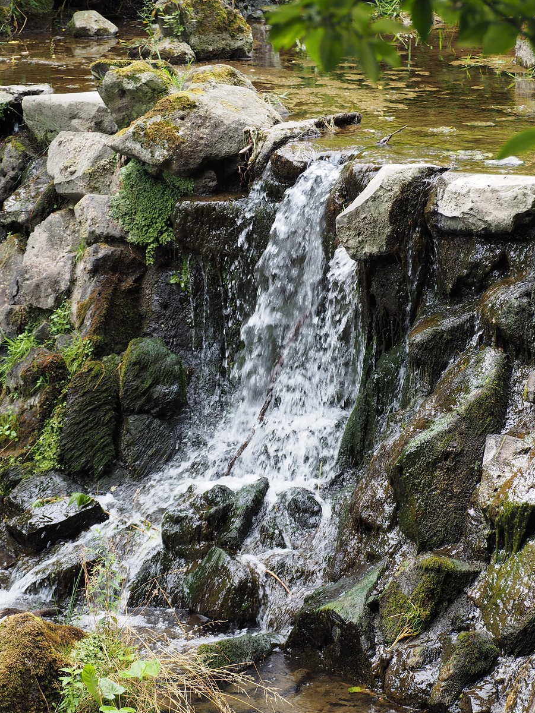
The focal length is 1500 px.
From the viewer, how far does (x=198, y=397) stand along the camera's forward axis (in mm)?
13523

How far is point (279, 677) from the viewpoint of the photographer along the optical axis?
7782mm

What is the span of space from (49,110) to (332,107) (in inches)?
125

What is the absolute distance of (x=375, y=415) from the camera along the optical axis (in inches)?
427

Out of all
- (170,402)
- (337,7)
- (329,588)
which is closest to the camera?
(337,7)

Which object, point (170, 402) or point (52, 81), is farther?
point (52, 81)

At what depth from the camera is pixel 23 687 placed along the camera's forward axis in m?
6.27

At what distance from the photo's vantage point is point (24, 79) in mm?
20307

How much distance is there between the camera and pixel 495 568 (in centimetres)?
754

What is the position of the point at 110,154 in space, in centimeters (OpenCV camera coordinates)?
(-159, -204, 1514)

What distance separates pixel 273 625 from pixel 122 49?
17.1 metres

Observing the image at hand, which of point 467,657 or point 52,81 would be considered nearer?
point 467,657

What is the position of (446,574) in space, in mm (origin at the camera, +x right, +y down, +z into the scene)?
(915, 1119, 7681)

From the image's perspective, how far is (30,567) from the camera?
11.0 meters

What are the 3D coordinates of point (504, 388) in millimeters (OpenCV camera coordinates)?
(1377, 188, 8697)

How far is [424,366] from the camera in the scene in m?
9.77

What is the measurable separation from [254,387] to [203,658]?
566cm

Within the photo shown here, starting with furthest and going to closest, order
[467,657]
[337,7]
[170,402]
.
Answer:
[170,402] > [467,657] > [337,7]

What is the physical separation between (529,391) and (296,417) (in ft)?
13.1

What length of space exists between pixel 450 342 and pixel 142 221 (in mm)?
5056

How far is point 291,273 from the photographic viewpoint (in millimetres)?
12742

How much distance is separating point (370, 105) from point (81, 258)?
4.41 metres

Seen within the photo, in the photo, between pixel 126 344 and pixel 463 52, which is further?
pixel 463 52
